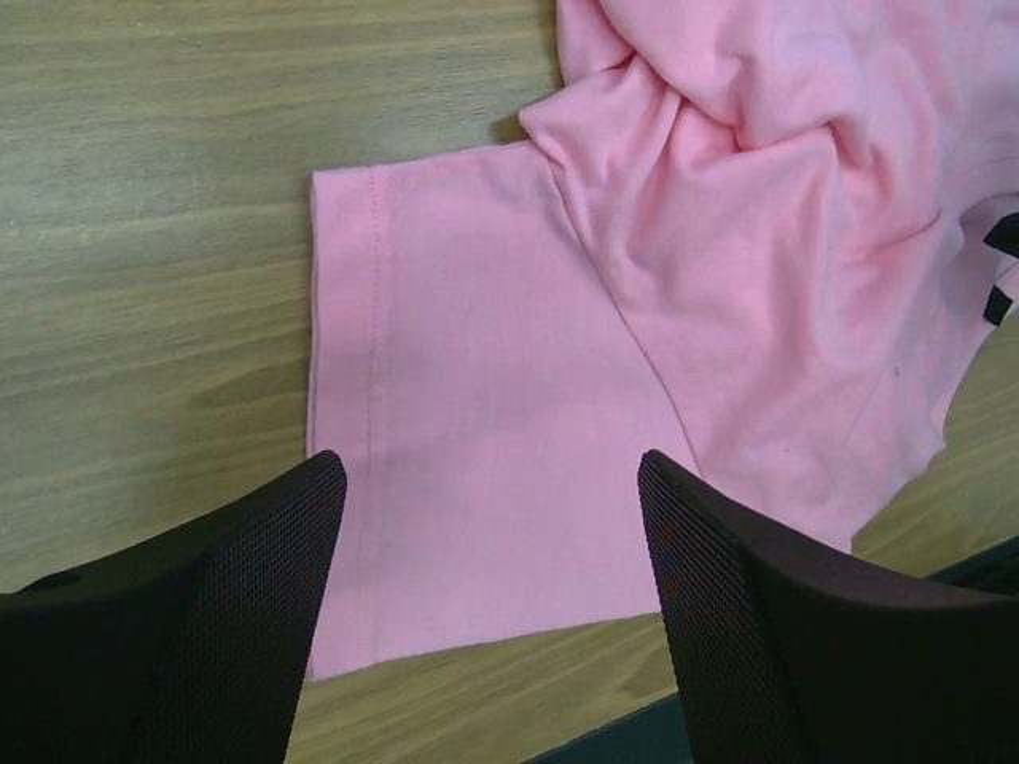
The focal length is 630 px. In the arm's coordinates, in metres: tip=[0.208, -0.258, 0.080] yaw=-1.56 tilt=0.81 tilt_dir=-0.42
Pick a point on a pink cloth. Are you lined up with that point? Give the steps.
Pink cloth: pixel (726, 266)
Spot straight below the gripper: (414, 405)
Offset right in the picture ≈ 0.114 m
Offset up in the picture ≈ 0.046 m
Picture right, in the arm's axes = (cos(yaw), sin(yaw)) = (cos(-1.56), sin(-1.56)) = (0.011, -1.000)
Picture up, in the arm's axes = (-sin(yaw), cos(yaw)) = (1.000, 0.011)
Move = offset right * picture right + offset up * picture up = 0.114 * (0.011, -1.000) + 0.046 * (1.000, 0.011) = (0.047, -0.113) m
Target = tip + move = (0.208, -0.258) + (0.047, -0.113) = (0.255, -0.371) m
Distance to move = sqrt(0.047^2 + (-0.113)^2) = 0.122 m
Lined up (within 0.02 m)? 0.122 >= 0.02, so no
